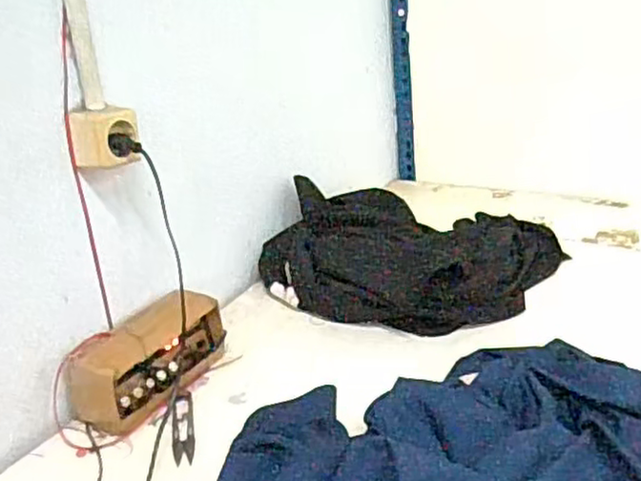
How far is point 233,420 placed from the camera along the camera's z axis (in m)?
0.740

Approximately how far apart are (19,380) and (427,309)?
0.486m

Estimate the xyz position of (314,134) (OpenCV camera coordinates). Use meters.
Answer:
(-0.010, -0.172, 1.110)

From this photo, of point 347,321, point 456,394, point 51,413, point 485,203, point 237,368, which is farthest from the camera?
point 485,203

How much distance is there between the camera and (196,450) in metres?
0.698

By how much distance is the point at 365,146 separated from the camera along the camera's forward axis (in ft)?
4.021

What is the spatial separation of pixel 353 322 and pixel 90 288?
33.2 cm

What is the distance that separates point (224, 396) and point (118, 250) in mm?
205

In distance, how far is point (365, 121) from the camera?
122.0 cm

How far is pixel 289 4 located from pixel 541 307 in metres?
0.586

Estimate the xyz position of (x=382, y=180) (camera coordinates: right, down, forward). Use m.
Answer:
(0.114, -0.110, 1.269)

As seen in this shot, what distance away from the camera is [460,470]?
543mm

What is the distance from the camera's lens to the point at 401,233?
0.983 m

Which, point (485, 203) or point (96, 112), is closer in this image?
point (96, 112)

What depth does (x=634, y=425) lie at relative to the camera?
24.42 inches

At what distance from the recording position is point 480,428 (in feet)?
1.936

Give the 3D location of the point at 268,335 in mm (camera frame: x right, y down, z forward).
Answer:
(-66, 120, 870)

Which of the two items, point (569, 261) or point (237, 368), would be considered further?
point (569, 261)

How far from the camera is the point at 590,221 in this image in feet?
3.619

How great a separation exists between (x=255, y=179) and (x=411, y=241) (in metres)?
0.246

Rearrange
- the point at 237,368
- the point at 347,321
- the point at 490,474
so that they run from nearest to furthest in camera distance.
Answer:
1. the point at 490,474
2. the point at 237,368
3. the point at 347,321

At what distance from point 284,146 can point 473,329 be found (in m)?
0.409

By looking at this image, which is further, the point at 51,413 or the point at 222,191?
the point at 222,191
